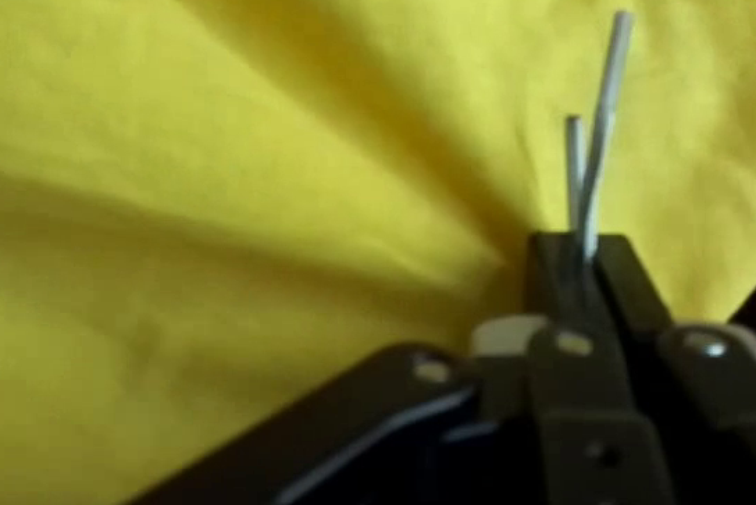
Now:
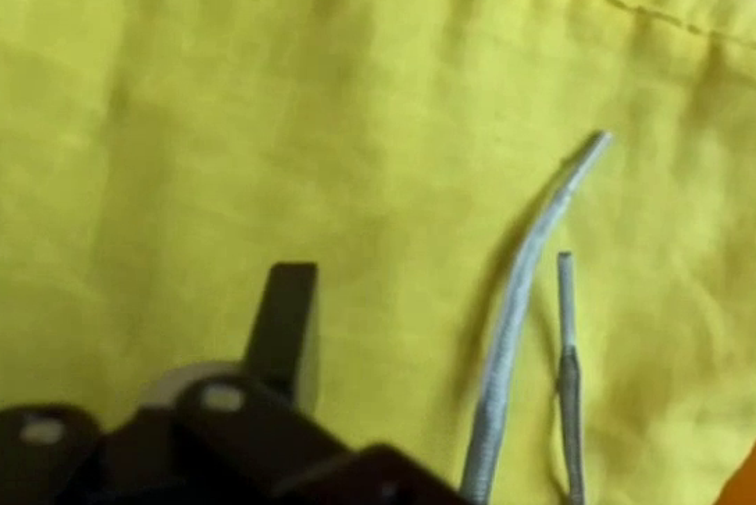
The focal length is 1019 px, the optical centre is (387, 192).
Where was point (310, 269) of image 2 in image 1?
on the gripper
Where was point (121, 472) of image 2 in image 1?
on the gripper
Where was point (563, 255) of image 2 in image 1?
moved
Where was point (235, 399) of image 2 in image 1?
on the gripper
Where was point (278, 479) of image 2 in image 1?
on the gripper
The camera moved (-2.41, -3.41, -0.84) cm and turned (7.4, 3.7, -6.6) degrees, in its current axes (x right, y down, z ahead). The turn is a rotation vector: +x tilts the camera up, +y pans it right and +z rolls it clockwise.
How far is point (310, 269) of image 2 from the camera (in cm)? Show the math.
In image 1: it moves with the camera, so can't triangulate
Depth by eye ≈ 15.1 cm
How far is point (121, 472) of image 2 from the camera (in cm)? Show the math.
In image 1: it moves with the camera, so can't triangulate
Depth by eye ≈ 11.1 cm
